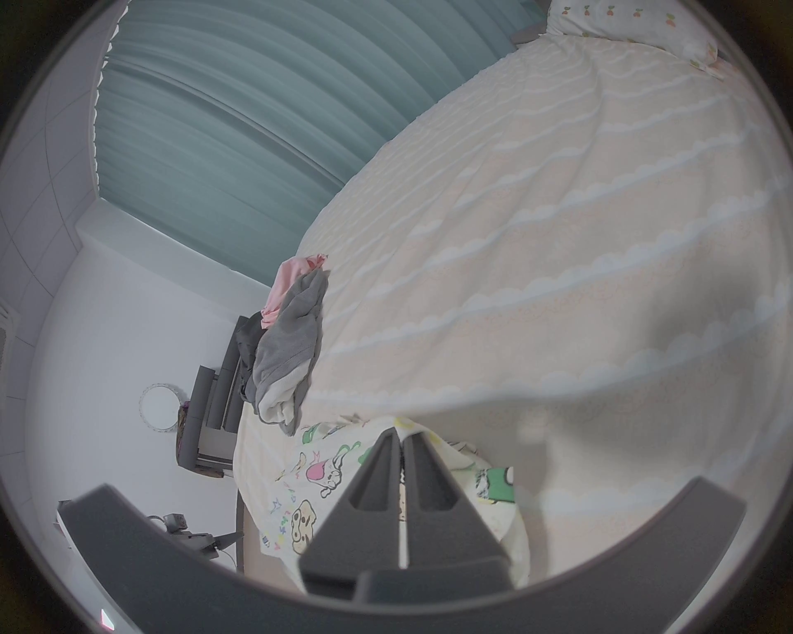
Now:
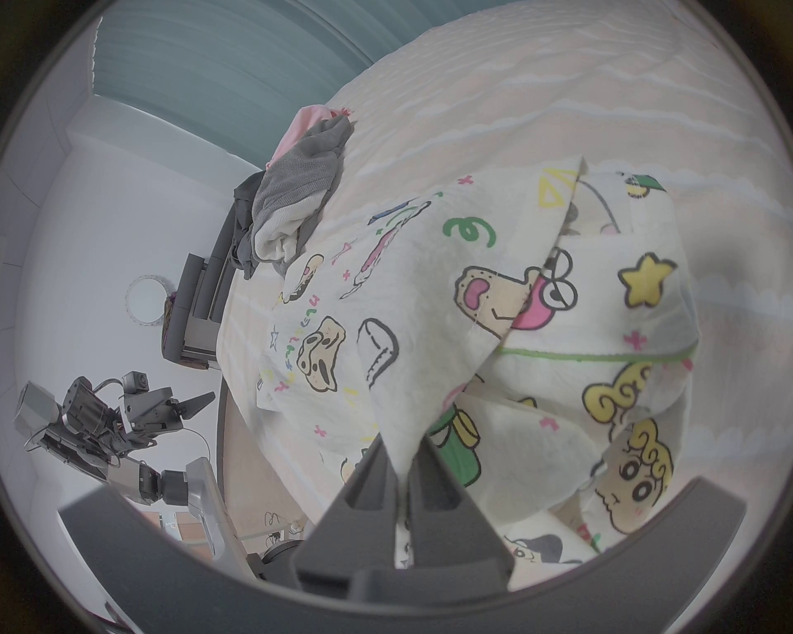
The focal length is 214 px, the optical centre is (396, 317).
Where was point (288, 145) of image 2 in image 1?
[276, 296]
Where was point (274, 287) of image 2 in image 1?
[281, 436]
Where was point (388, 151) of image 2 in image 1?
[351, 332]
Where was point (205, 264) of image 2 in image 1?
[215, 375]
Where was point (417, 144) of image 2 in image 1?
[370, 334]
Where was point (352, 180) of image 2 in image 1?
[329, 354]
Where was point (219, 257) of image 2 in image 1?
[229, 369]
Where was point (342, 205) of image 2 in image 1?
[324, 379]
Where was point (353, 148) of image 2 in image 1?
[328, 311]
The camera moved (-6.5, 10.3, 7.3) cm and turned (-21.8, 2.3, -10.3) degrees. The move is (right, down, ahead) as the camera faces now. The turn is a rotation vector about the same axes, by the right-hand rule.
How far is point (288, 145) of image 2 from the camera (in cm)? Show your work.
Match in image 1: (276, 296)
Lens distortion: too large to triangulate
Depth by eye ≈ 40.7 cm
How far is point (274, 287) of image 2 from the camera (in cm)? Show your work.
Match in image 1: (281, 436)
Lens distortion: too large to triangulate
Depth by eye ≈ 36.7 cm
